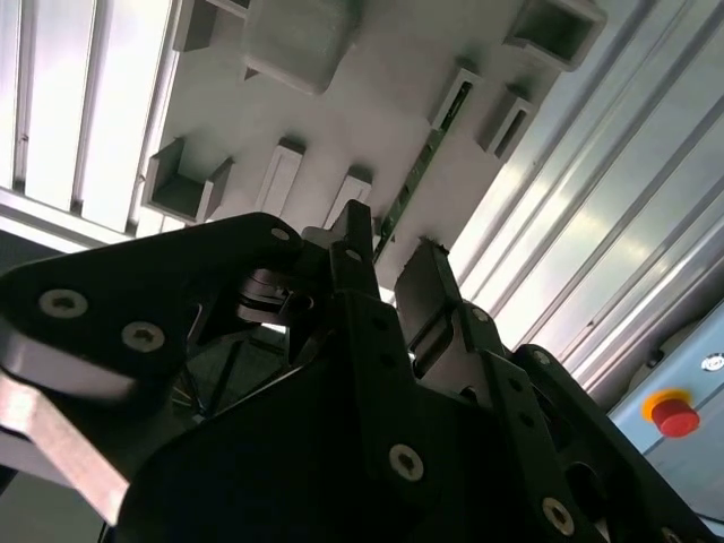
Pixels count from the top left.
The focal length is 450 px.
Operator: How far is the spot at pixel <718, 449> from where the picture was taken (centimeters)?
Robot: about 38.4 cm
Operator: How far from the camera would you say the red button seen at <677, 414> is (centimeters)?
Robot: about 32.9 cm
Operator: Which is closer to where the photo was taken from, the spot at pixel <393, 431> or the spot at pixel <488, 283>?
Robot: the spot at pixel <393, 431>
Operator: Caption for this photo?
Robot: A black robot gripper reaches over a grey board with raised fixtures and slots.
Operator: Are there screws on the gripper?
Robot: Yes, several screws are visible on its black parts.
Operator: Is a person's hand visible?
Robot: No, none in view.
